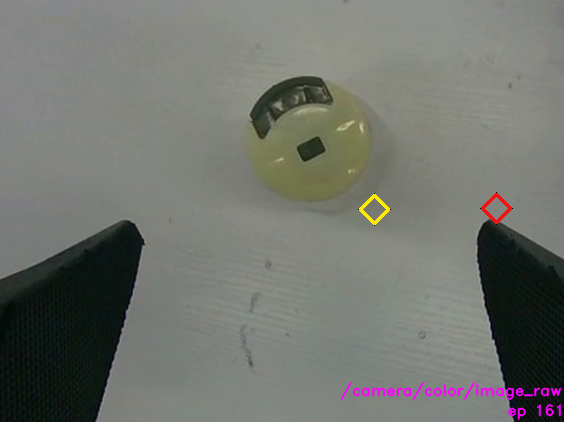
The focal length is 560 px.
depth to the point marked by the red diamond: 29.5 cm.
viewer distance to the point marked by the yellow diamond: 30.7 cm.
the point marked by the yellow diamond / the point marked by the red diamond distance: 6.6 cm.
